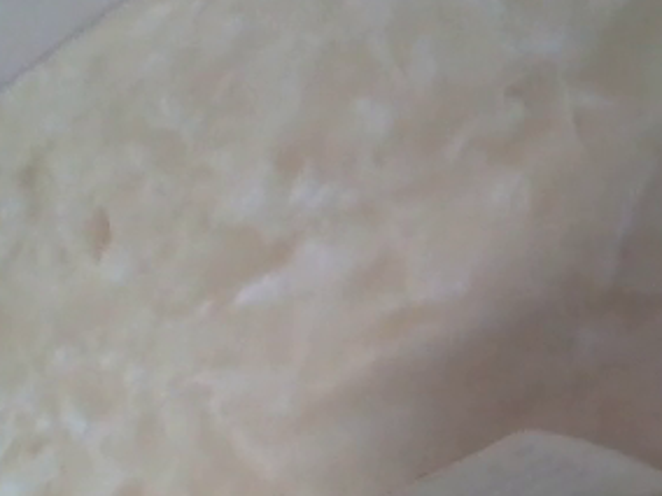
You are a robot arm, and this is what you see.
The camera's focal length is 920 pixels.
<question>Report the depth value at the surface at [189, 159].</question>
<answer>12.1 in</answer>
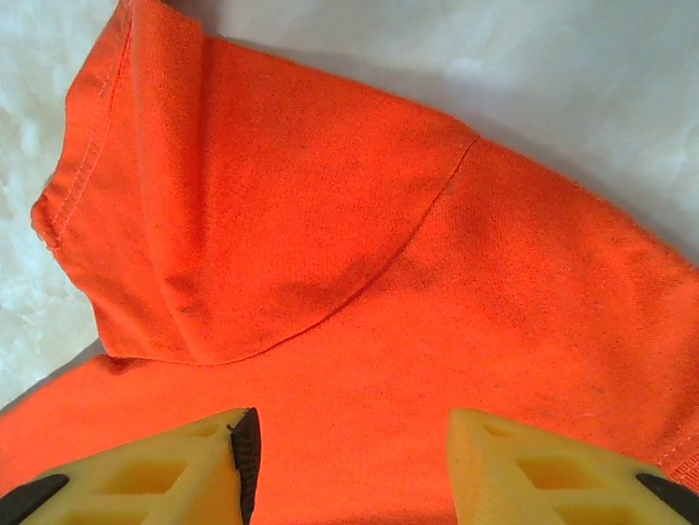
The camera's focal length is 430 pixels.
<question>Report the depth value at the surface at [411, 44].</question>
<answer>4.9 in</answer>
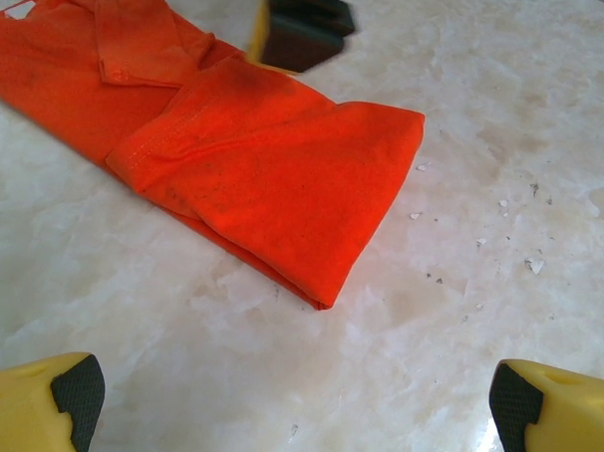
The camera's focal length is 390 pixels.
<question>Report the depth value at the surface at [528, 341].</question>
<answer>10.4 in</answer>
